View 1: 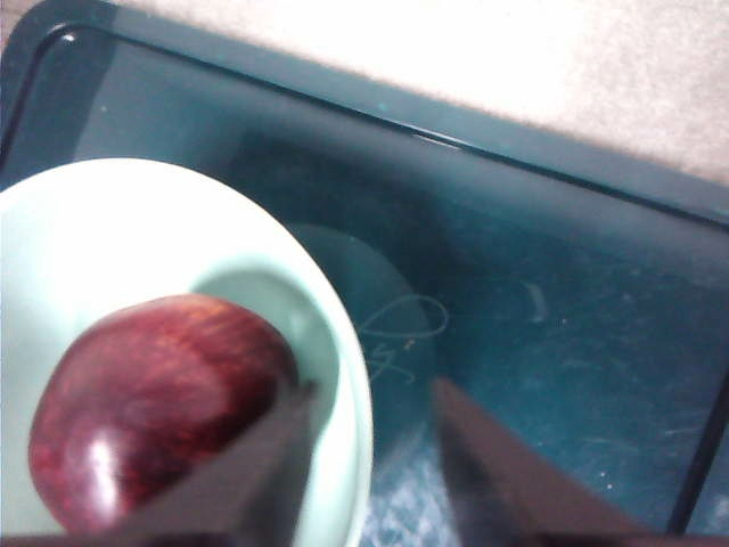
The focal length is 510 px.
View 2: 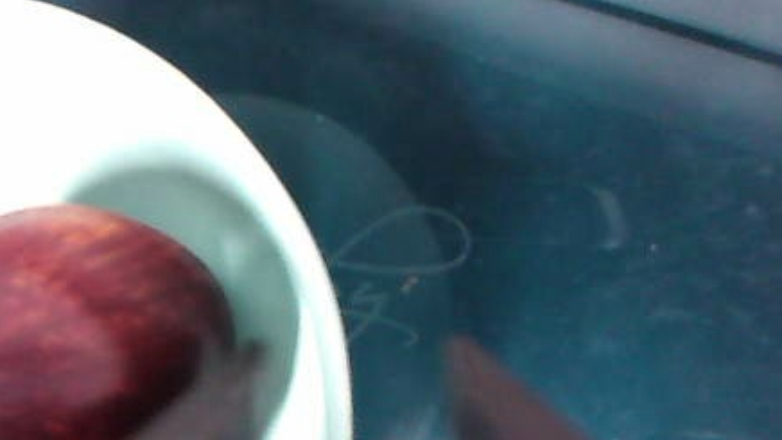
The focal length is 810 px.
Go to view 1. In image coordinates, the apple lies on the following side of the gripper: left.
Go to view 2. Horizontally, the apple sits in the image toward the left.
